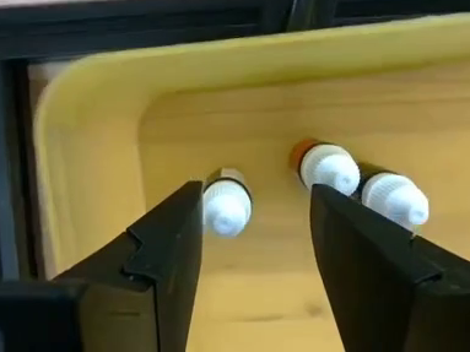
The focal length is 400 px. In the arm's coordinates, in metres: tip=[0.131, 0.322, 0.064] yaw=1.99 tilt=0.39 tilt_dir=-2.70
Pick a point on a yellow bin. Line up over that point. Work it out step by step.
Yellow bin: at (447, 70)
Where the gripper would land: (253, 185)
Offset right in the picture ≈ 0.079 m
Offset up in the picture ≈ 0.048 m
Picture right, in the arm's axes = (cos(yaw), sin(yaw)) = (cos(1.99), sin(1.99)) = (-0.407, 0.913)
Picture up, in the arm's axes = (-sin(yaw), cos(yaw)) = (-0.913, -0.407)
Move = offset right * picture right + offset up * picture up = 0.079 * (-0.407, 0.913) + 0.048 * (-0.913, -0.407) = (-0.076, 0.053) m
Goal = tip + move = (0.131, 0.322) + (-0.076, 0.053) = (0.055, 0.375) m
Length of the move = sqrt((-0.076)^2 + 0.053^2) = 0.093 m
Lined up before moving (within 0.02 m)? 0.093 >= 0.02, so no
